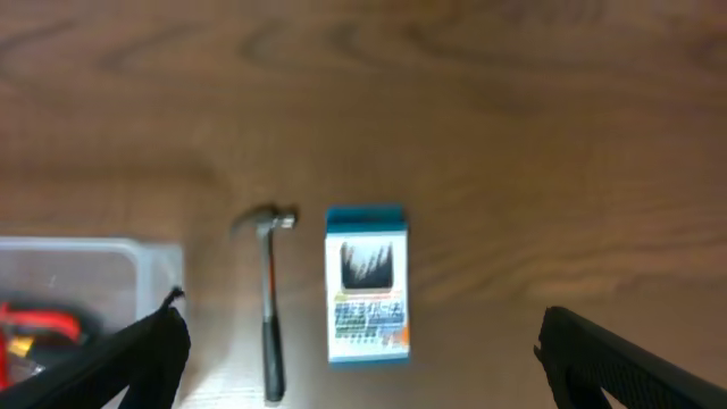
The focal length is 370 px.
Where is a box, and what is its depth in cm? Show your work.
Location: (367, 267)
Edges: (365, 207), (368, 362)
Size in pixels = √((368 - 365)² + (362 - 207)²) = 155 px
Real size ≈ 14.7 cm
Depth = focal length × real size / size in pixels = 370 × 14.7 / 155 = 35.1 cm
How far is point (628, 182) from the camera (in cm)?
38.7
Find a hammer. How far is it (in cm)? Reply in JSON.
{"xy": [266, 217], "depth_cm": 35.1}
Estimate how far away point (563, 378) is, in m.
0.09
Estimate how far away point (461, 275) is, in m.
0.37
